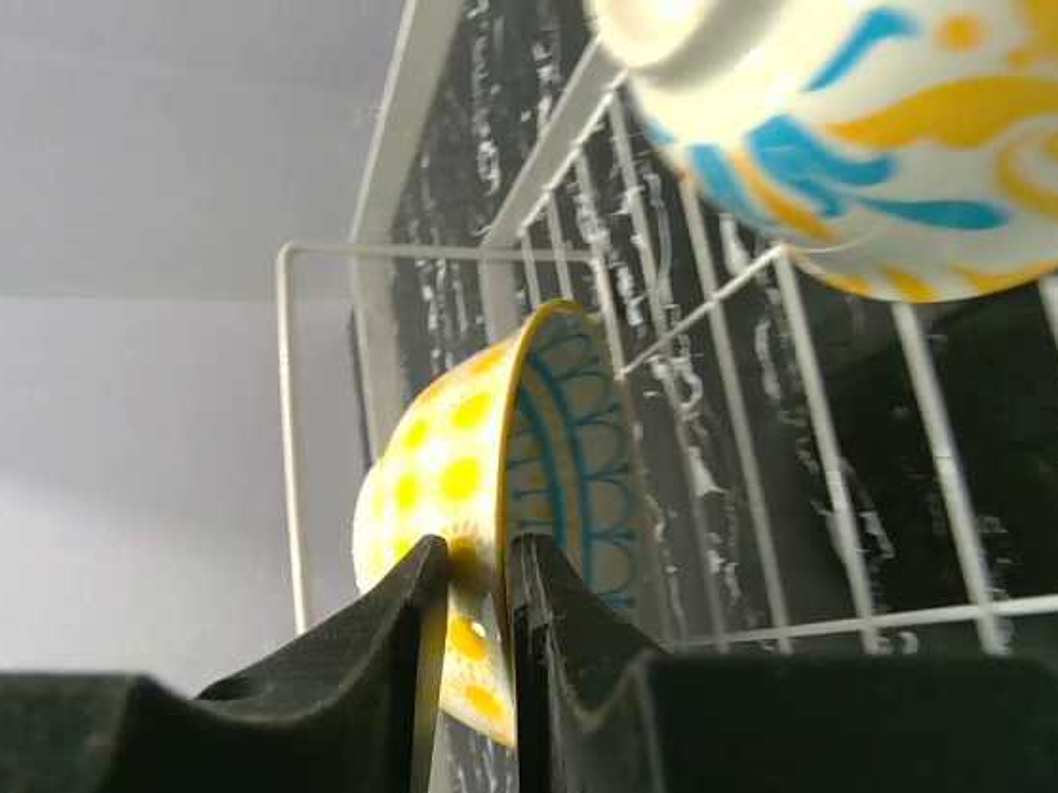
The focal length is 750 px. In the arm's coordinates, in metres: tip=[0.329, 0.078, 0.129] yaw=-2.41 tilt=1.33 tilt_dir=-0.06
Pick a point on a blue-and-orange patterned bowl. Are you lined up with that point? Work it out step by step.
Blue-and-orange patterned bowl: pixel (933, 147)
Where the gripper would land if lowered vertically: (915, 512)
Offset right in the image ~ 0.066 m
Offset up in the image ~ 0.063 m
Image right, in the arm's axes = (cos(yaw), sin(yaw)) = (cos(-2.41), sin(-2.41)) = (-0.744, -0.668)
Image up, in the arm's axes = (-sin(yaw), cos(yaw)) = (0.668, -0.744)
Move = offset right * image right + offset up * image up = 0.066 * (-0.744, -0.668) + 0.063 * (0.668, -0.744) = (-0.007, -0.091) m
Goal = tip + move = (0.329, 0.078) + (-0.007, -0.091) = (0.322, -0.013) m
Distance to move = sqrt((-0.007)**2 + (-0.091)**2) = 0.091 m
Lined up (within 0.02 m)? 0.091 >= 0.02, so no
